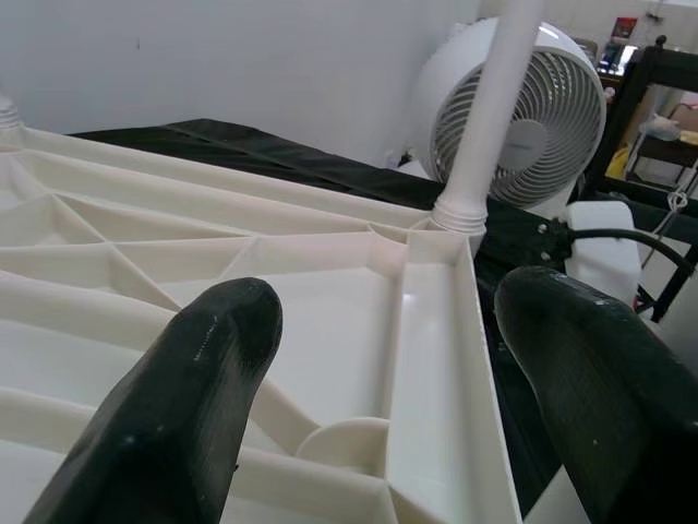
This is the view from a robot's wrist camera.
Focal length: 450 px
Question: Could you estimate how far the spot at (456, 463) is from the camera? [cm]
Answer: 16.8 cm.

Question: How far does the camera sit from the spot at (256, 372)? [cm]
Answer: 8.9 cm.

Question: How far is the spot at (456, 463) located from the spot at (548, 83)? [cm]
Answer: 59.7 cm.

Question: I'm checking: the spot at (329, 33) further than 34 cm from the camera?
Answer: Yes.

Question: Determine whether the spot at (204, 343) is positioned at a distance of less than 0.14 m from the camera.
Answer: Yes.

